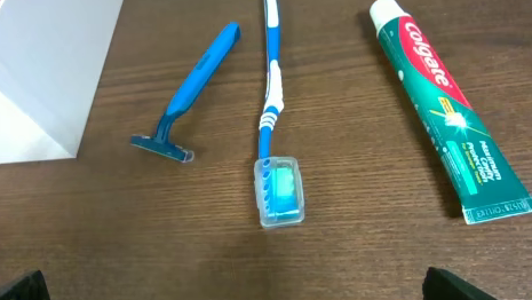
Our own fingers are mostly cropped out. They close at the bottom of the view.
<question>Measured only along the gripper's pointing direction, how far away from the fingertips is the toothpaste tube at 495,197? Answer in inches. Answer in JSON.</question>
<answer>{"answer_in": 2.9}</answer>
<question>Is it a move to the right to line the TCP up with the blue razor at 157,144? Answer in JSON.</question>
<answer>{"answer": false}</answer>
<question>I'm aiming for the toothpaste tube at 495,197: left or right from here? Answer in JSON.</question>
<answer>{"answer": "right"}</answer>
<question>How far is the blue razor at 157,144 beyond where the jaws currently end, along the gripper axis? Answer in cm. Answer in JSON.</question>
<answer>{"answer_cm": 14.1}</answer>
